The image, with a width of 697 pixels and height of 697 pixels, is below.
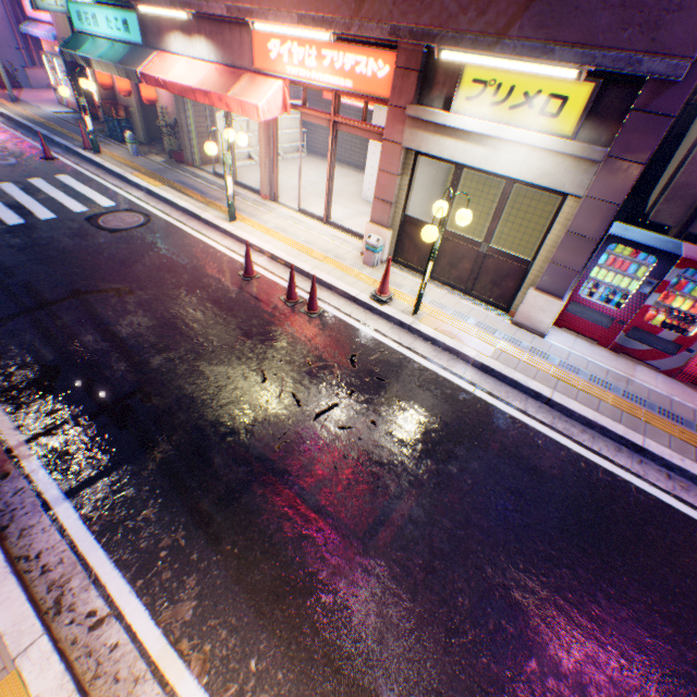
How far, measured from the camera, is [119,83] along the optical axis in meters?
12.3

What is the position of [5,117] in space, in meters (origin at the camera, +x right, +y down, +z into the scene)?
(-15.15, -10.24, 15.41)

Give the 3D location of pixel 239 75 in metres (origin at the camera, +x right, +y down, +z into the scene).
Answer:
(-2.77, -6.91, 8.83)

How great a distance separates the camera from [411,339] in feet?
22.7

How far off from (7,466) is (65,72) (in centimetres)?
2027

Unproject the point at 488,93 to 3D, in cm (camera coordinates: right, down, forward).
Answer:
(234, -427, 583)

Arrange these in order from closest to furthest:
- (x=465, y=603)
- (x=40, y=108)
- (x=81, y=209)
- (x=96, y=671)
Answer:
(x=96, y=671), (x=465, y=603), (x=81, y=209), (x=40, y=108)

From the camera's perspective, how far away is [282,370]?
5.88 m

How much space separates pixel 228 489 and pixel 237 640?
1.50m

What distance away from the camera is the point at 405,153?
7250mm

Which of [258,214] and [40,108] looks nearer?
[258,214]

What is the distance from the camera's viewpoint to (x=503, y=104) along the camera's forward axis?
5.77 m

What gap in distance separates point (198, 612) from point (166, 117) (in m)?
14.3

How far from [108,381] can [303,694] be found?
4670 millimetres

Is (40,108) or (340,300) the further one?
(40,108)

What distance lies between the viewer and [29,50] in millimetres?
19094

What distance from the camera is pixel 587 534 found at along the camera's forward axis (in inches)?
172

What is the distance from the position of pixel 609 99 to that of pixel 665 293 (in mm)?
3498

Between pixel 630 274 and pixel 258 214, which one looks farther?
pixel 258 214

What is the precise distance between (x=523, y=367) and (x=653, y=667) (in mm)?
4049

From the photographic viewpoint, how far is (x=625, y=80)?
4.88m

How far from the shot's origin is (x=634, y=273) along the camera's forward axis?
6.45 m

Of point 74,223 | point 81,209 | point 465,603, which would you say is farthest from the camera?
point 81,209
